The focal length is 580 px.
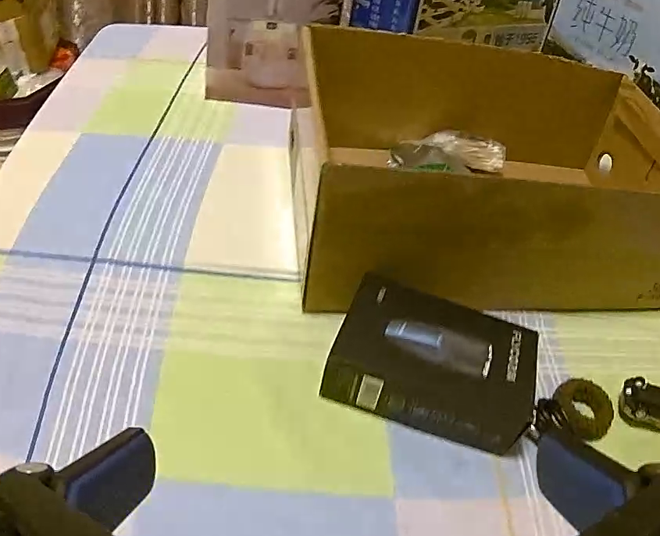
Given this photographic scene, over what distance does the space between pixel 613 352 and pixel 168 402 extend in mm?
340

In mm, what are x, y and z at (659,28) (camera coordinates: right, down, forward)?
(400, -299, 588)

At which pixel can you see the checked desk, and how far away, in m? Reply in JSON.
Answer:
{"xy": [112, 298], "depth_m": 0.402}

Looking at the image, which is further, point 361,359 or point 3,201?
point 3,201

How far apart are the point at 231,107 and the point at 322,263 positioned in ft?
0.968

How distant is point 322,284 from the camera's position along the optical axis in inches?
15.71

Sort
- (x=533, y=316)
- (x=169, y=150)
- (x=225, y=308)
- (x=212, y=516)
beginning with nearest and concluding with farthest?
(x=212, y=516)
(x=225, y=308)
(x=533, y=316)
(x=169, y=150)

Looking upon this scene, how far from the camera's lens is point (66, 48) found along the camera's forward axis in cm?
116.8

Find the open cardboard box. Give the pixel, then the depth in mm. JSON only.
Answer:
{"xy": [511, 236], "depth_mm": 380}

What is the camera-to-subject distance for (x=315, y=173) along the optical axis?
0.347 metres

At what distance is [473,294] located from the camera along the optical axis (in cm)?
42.2

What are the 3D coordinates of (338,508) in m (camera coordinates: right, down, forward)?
(0.004, 0.137, 0.313)

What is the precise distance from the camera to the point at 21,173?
486mm

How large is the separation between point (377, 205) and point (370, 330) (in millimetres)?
77

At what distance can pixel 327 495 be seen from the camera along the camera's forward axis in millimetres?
318

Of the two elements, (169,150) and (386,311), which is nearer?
(386,311)

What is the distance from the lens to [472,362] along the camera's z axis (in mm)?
347

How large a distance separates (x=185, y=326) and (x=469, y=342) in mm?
191

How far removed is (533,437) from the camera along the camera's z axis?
0.356 m
